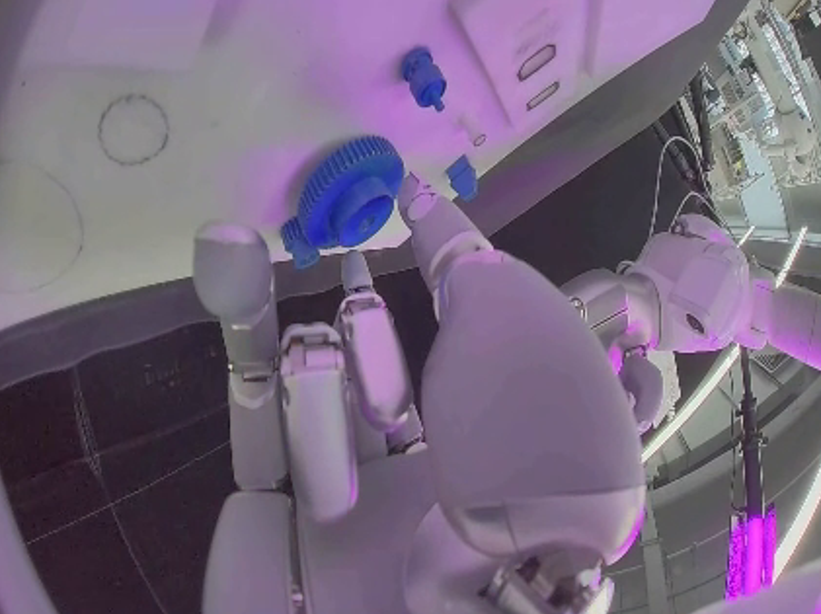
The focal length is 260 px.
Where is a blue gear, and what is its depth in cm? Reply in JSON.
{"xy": [351, 193], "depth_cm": 11.6}
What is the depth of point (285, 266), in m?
0.186
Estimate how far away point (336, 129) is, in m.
0.100
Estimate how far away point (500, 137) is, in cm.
18.9
